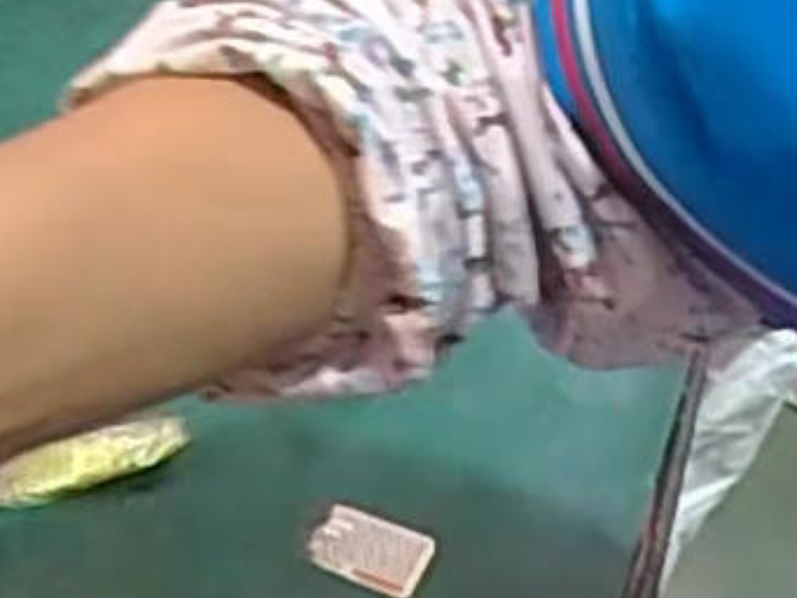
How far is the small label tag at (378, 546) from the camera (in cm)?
52.7
